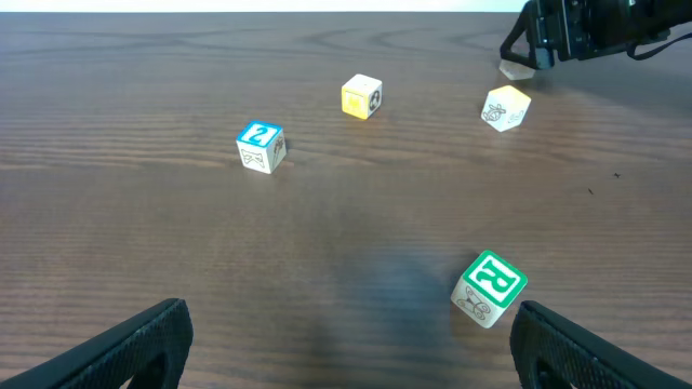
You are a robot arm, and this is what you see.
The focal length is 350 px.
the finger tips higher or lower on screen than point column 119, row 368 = Higher
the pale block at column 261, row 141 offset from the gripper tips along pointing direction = 0.205 m
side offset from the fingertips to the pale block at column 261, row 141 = Left 0.071 m
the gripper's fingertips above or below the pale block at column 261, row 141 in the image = Below
